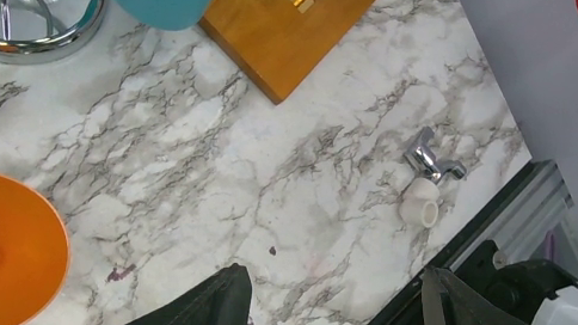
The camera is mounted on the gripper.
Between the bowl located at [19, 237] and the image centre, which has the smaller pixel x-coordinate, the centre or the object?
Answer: the object
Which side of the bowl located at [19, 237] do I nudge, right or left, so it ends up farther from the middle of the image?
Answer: right
